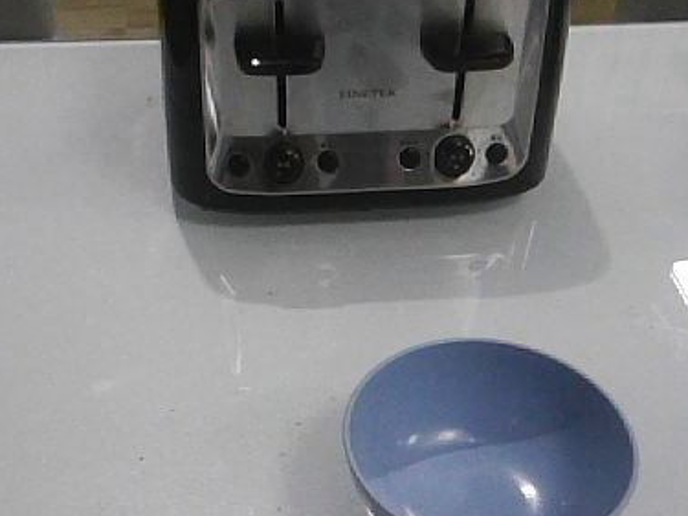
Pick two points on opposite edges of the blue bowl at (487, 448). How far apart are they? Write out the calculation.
Real size ~ 13.2 cm
Opposite edges: (345, 447), (633, 447)
Size in pixels = 633 - 345 = 288 px
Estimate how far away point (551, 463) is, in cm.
46.0
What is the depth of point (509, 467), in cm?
46.9
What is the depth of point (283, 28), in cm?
54.5
